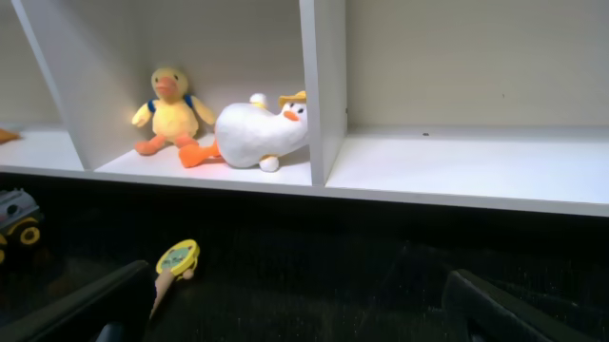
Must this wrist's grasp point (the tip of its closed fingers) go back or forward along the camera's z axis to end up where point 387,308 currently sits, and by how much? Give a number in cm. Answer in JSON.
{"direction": "forward", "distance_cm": 18.6}

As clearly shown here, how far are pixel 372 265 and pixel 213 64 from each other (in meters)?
0.374

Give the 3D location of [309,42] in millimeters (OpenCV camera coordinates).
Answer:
(6, -112, 263)

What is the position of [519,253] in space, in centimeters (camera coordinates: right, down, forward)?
(23.2, 8.5, 33.1)

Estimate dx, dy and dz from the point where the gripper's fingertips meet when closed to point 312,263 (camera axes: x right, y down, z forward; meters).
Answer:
(0.011, 0.069, 0.246)

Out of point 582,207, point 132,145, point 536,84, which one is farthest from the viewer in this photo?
point 132,145

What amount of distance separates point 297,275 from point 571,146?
0.352 m

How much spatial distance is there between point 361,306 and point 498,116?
32.9 centimetres

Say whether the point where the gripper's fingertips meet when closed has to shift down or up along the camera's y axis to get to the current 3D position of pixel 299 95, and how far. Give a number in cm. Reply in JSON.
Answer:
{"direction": "up", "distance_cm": 12.0}

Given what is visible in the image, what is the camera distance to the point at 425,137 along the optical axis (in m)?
0.421

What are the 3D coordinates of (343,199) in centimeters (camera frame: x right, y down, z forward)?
(5.9, 3.7, 44.6)

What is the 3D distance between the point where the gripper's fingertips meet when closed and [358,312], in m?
0.216

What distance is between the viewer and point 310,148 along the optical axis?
0.304m

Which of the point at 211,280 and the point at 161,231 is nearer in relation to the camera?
the point at 211,280

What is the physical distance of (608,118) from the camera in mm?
399

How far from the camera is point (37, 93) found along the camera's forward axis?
66.5 centimetres

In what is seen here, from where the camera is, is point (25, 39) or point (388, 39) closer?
point (388, 39)

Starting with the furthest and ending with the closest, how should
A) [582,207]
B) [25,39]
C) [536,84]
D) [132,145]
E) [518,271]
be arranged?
[25,39] → [132,145] → [536,84] → [518,271] → [582,207]

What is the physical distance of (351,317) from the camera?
0.922 ft

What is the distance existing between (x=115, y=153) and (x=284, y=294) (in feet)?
1.045

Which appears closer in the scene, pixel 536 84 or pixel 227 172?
pixel 227 172

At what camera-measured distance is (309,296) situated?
1.002 feet

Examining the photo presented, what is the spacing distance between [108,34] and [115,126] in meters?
0.126

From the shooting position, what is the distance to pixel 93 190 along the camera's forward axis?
55.4 centimetres

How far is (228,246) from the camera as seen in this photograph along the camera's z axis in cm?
38.3

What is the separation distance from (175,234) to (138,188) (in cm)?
18.1

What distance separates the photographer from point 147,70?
49.5cm
